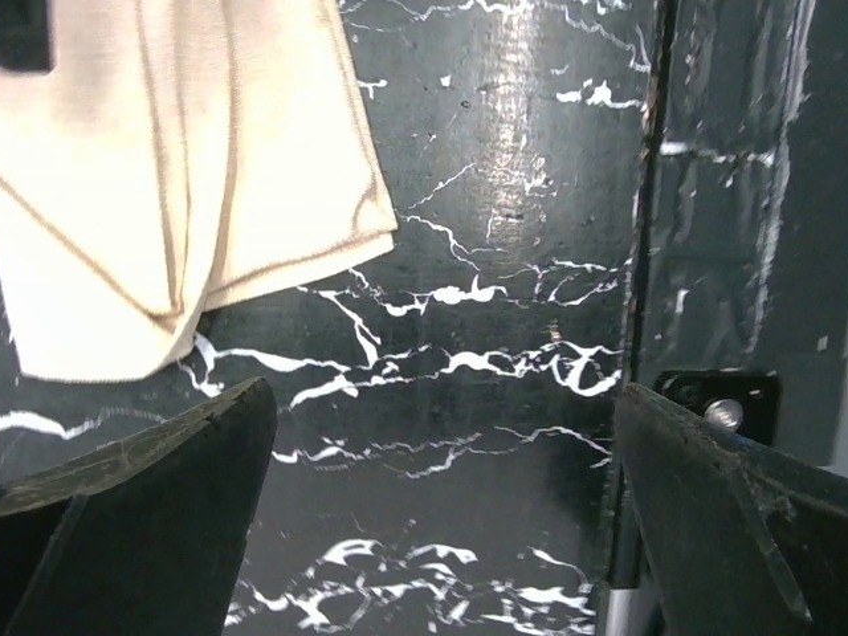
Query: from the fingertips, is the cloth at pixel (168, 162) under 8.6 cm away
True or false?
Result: false
